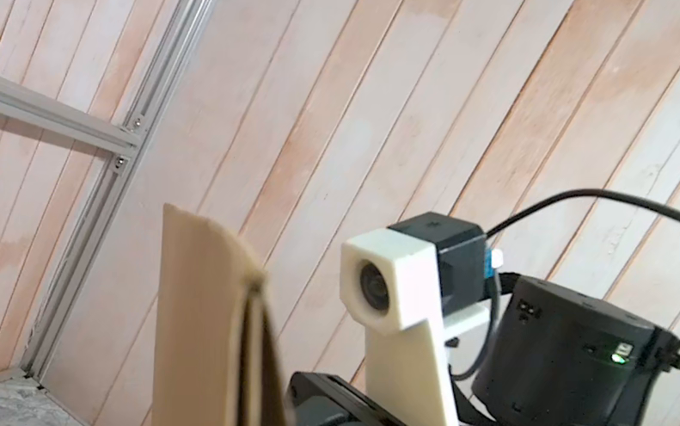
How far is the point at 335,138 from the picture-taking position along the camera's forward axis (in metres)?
0.837

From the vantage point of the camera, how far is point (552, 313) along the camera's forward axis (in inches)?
11.33

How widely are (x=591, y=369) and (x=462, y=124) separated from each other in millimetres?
573

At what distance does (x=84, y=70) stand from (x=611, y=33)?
0.646 m

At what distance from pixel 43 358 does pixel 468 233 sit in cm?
81.3

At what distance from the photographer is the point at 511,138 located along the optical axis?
2.681ft

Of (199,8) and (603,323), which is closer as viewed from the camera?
(603,323)

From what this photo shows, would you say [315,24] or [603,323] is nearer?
[603,323]

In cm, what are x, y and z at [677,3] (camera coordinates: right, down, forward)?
(37.3, -21.7, 80.8)

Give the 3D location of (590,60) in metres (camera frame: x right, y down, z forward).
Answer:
(0.287, -0.165, 0.814)

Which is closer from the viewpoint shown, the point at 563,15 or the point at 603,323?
the point at 603,323

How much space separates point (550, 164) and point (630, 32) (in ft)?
0.537

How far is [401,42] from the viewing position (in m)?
0.837

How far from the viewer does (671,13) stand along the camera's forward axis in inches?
31.82

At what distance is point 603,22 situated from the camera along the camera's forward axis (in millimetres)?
816

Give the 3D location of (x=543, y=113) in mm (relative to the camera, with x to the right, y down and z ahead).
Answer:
(239, -109, 815)

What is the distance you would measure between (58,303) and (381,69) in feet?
1.881

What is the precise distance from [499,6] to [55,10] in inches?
21.55

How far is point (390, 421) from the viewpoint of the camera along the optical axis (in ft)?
0.818

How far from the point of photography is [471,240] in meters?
0.235

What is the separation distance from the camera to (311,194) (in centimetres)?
83.5
